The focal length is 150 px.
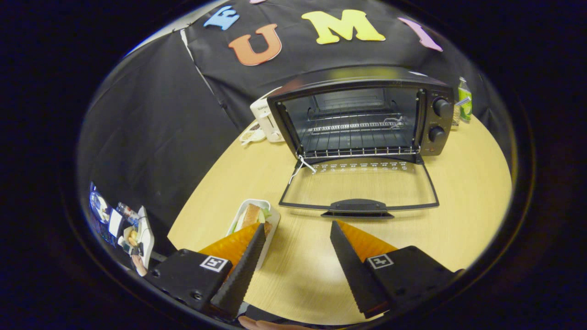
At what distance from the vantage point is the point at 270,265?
0.185 meters

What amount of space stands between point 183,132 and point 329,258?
3.320ft

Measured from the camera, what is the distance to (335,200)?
9.65 inches

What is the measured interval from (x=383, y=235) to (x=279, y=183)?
239mm

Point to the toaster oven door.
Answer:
(360, 185)

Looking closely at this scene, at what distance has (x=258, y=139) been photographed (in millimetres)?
504

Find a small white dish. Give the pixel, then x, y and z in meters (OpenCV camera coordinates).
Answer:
[251, 136], at (-0.171, -0.150, 0.542)

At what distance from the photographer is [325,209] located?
0.215 m

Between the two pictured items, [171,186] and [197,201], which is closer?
[197,201]

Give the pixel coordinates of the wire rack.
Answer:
(360, 135)

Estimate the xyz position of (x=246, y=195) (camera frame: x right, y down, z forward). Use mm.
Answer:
(-119, 67, 333)

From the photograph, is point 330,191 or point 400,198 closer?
point 400,198

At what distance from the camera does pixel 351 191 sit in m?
0.249

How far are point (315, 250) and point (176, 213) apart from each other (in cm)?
105.5

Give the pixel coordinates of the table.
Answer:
[463, 201]

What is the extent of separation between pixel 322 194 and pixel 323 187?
0.019 meters

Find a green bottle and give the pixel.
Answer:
(465, 98)

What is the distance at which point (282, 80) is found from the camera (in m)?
0.624

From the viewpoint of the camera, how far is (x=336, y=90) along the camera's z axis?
0.178 meters

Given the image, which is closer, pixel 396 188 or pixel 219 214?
pixel 396 188

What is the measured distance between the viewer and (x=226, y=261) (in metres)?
0.066

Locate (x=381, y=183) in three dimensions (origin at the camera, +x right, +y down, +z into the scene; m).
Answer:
(0.151, 0.026, 0.239)

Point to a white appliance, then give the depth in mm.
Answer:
(265, 119), 377 mm
